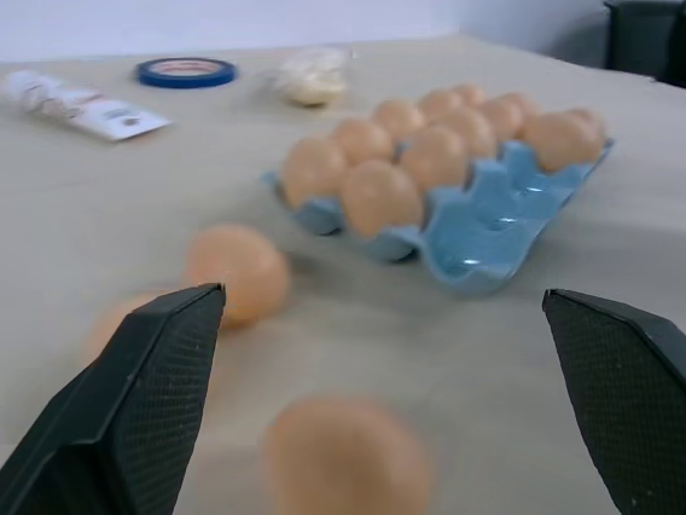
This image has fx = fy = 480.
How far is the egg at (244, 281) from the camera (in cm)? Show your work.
Real size ≈ 4.5 cm
Edge pixels: (199, 234), (273, 312)
Size in pixels = √((273 − 199)² + (312 − 234)²) = 108 px
Depth = focal length × real size ÷ size in pixels = 480 × 4.5 ÷ 108 = 20.0 cm
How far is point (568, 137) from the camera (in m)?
0.31
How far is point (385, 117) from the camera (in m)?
0.30
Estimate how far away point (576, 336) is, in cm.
9.1
